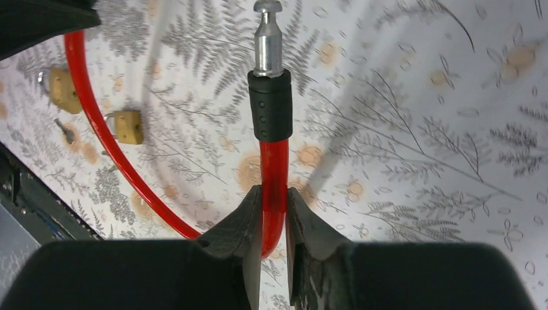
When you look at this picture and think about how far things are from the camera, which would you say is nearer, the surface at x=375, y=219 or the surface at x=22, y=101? the surface at x=375, y=219
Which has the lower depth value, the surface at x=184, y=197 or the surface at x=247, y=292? the surface at x=247, y=292
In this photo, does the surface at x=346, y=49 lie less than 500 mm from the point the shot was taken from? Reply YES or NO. YES
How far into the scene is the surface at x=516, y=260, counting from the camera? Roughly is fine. about 186 mm
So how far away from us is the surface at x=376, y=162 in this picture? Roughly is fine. about 211 mm
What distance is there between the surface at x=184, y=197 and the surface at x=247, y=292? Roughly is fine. about 262 mm
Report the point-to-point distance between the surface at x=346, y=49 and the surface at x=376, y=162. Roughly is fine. about 86 mm
